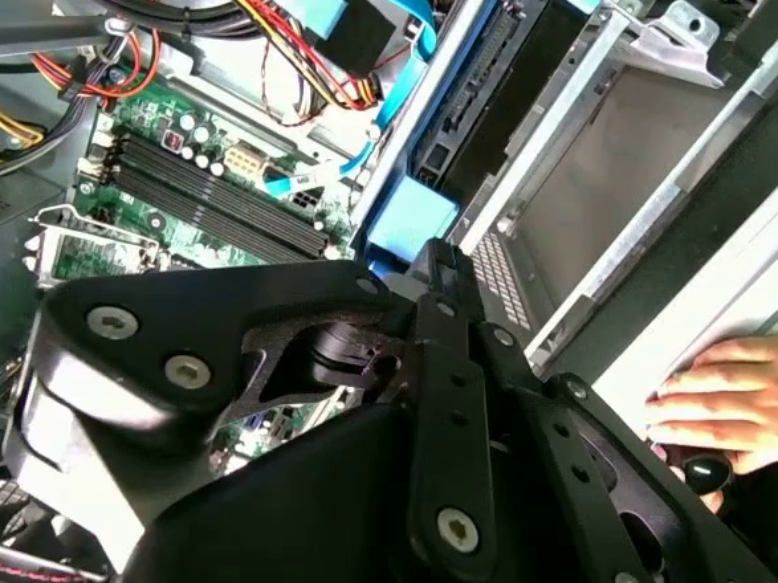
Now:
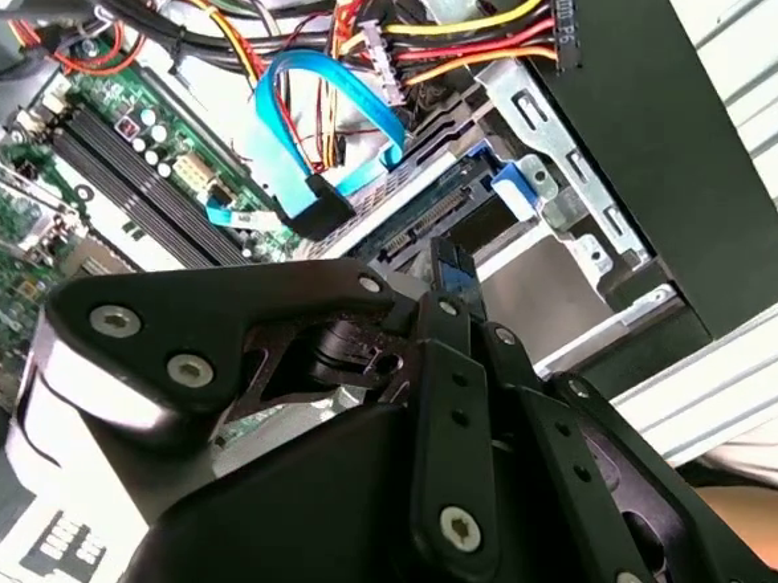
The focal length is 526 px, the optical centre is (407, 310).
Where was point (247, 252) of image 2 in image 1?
[319, 225]
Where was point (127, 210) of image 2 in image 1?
[198, 222]
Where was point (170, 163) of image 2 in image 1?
[220, 161]
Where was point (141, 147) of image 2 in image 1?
[190, 155]
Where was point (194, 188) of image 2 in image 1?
[250, 178]
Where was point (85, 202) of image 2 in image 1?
[160, 230]
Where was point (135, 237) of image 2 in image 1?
[214, 248]
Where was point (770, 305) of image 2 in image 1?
out of view
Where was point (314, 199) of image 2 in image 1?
[343, 10]
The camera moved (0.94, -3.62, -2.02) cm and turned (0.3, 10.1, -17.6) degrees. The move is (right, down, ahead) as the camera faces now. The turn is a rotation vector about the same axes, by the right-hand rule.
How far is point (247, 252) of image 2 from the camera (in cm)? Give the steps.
Match in image 1: (319, 225)
Lens distortion: small
Without the rotation = (319, 225) rotated by (-0.3, -10.1, 17.6) degrees = (253, 186)
Parallax in y = 186 − 252 = -66 px
Pixels from centre = 186 − 310 = -124 px
Depth = (focal length × move down − pixels from centre × move ahead) ÷ parallax = (526 × (-3.62) − (-124) × (-2.02)) ÷ (-66) = (-1904.12 − 250.48) ÷ (-66) = -2154.6 ÷ (-66) = 32.6 cm
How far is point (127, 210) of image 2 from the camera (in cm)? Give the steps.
Match in image 1: (198, 222)
Lens distortion: small
Without the rotation = (198, 222) rotated by (-0.3, -10.1, 17.6) degrees = (124, 138)
Parallax in y = 138 − 210 = -72 px
Pixels from centre = 138 − 310 = -172 px
Depth = (focal length × move down − pixels from centre × move ahead) ÷ parallax = (526 × (-3.62) − (-172) × (-2.02)) ÷ (-72) = (-1904.12 − 347.44) ÷ (-72) = -2251.56 ÷ (-72) = 31.3 cm
